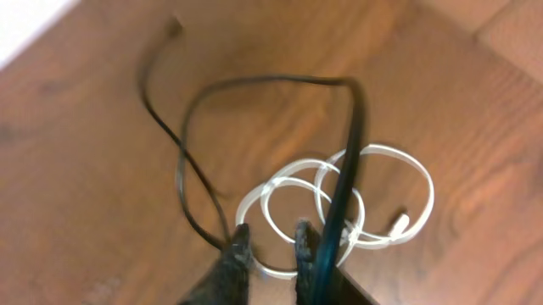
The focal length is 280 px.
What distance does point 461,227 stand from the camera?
273mm

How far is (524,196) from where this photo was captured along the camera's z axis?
27.4 cm

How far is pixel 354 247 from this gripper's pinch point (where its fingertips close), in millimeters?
212

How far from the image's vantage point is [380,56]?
12.47 inches

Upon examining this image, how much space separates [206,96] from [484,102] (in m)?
0.310

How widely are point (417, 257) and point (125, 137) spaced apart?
342 mm

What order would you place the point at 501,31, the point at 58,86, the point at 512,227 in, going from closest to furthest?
the point at 512,227, the point at 501,31, the point at 58,86

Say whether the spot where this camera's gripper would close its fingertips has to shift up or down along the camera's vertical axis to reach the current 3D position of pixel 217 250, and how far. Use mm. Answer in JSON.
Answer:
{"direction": "down", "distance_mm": 70}

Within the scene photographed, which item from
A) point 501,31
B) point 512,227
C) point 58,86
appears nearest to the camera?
point 512,227

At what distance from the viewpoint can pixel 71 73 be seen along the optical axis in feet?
1.128

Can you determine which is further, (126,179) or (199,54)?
(199,54)

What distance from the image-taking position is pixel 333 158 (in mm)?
297

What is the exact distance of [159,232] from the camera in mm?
298

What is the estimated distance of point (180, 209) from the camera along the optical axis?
0.987 ft

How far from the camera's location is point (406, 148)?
0.293m

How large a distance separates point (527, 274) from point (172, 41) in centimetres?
45.3

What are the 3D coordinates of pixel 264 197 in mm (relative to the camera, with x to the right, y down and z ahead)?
(-5, 50, 295)

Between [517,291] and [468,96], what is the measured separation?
198 millimetres

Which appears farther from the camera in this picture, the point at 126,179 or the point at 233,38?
the point at 233,38

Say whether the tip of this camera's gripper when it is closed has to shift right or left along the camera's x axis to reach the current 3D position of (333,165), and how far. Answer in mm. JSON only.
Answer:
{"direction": "right", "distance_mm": 70}

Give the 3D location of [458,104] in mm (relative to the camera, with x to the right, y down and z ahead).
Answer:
(208, -51, 299)

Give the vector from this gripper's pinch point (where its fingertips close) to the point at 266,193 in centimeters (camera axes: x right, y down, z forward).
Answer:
(-0.2, 1.0, 20.1)

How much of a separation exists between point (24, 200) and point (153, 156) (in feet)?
0.526

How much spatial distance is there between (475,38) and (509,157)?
0.139 meters

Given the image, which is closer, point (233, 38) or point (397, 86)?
point (397, 86)

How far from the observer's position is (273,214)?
0.291 metres

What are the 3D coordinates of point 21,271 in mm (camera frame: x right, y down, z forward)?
(-272, 132, 300)
